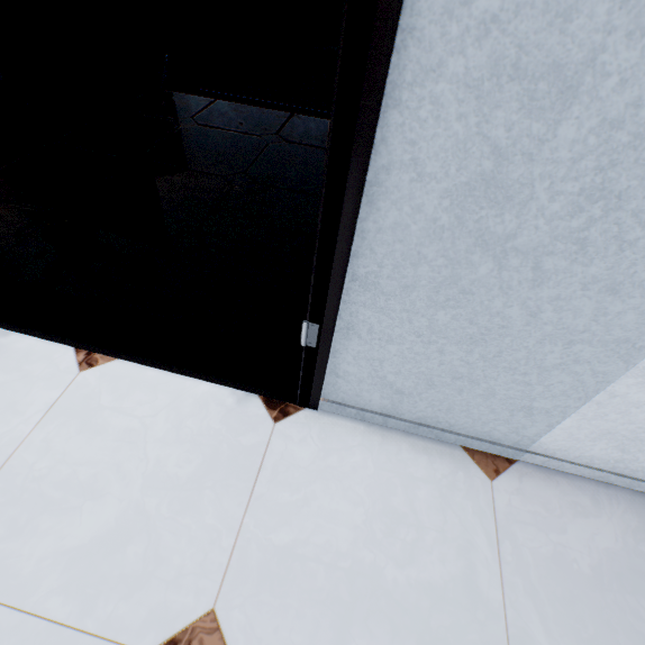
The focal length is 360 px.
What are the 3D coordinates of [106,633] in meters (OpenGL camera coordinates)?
(-0.52, -0.75, -0.85)

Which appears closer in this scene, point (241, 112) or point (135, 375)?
point (135, 375)

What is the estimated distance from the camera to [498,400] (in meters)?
1.08

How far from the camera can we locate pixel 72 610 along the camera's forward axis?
2.85ft

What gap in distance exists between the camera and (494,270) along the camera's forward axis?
0.77 metres

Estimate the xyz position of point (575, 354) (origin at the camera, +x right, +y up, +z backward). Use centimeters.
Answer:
(61, -8, -90)

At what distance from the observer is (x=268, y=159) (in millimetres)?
2646

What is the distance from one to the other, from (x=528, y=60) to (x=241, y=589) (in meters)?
1.26

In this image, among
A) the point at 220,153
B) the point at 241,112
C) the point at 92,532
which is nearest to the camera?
the point at 92,532

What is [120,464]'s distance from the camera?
3.63ft

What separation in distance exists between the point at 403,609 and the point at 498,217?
1.00 meters

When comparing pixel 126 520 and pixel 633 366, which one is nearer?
pixel 633 366

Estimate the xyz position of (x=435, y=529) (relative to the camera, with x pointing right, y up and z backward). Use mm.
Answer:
(338, -624, -1094)

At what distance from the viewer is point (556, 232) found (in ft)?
2.26

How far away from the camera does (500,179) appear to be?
643 mm

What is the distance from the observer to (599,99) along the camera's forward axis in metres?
0.54

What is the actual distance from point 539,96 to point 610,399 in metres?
0.82

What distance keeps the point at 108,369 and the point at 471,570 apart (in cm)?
137

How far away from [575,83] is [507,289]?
0.39 meters

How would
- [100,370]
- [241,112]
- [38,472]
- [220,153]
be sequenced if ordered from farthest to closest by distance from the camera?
[241,112], [220,153], [100,370], [38,472]

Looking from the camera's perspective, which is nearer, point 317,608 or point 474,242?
point 474,242

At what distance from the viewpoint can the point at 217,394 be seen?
1.31 meters

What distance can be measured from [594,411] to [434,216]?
2.54 ft
